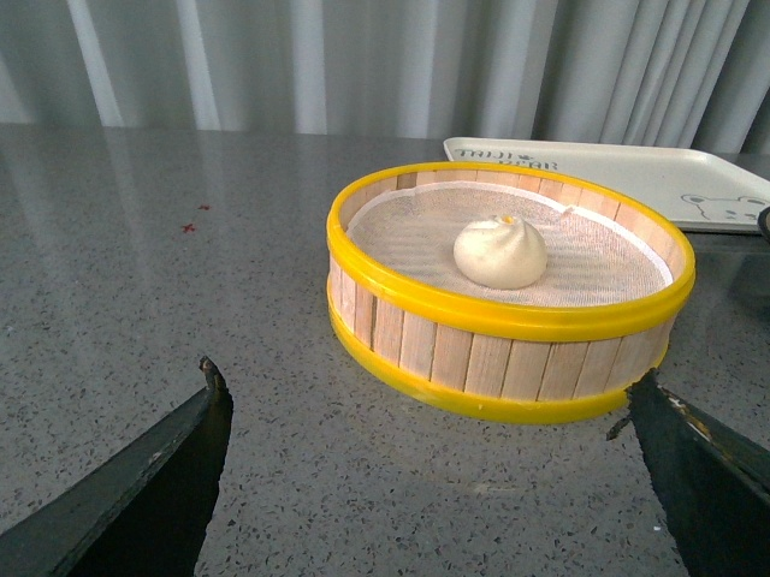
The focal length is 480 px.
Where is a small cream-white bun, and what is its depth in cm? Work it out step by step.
Pixel: (501, 253)
Edge pixels: (454, 253), (546, 253)
Apparent size = 546 - 454 = 92 px
Actual size ≈ 5.6 cm
Distance from the camera = focal length · actual size / apparent size = 480 · 5.6 / 92 = 29.2 cm
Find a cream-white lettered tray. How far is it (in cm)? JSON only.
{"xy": [693, 186], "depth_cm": 59.2}
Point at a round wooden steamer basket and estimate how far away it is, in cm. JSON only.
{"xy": [474, 357], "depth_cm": 22.2}
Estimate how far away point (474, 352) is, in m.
0.221
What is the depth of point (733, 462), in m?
0.074
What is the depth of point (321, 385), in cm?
25.7
